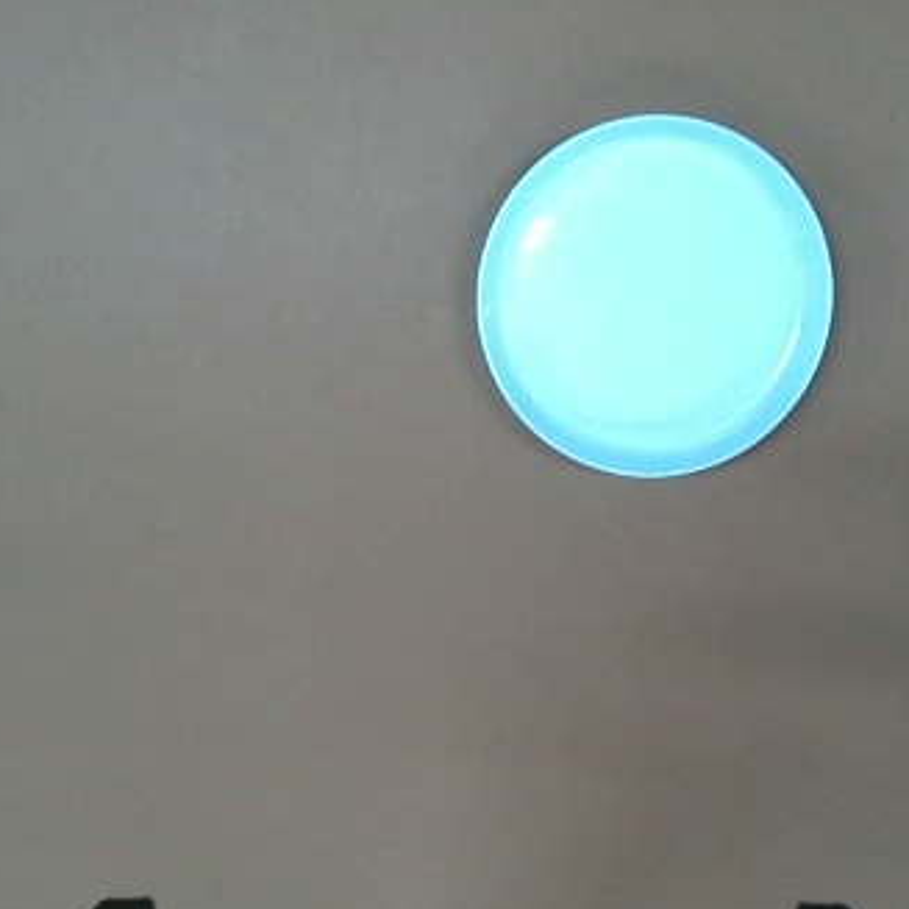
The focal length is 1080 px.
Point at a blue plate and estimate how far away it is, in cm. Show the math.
Pixel: (654, 273)
Edge pixels: (656, 115), (656, 476)
Span in the image = 476 - 115 = 361 px
True span: about 18.6 cm
Depth = focal length * true span / span in the image = 1080 * 18.6 / 361 = 55.6 cm
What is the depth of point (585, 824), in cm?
66.0
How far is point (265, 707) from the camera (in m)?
0.656
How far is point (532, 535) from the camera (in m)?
0.619
